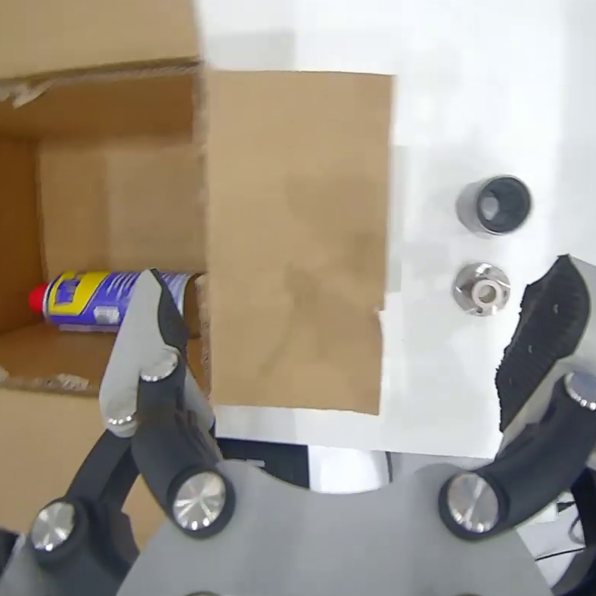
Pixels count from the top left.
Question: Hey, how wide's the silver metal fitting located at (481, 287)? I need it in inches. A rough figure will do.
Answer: 2 inches wide.

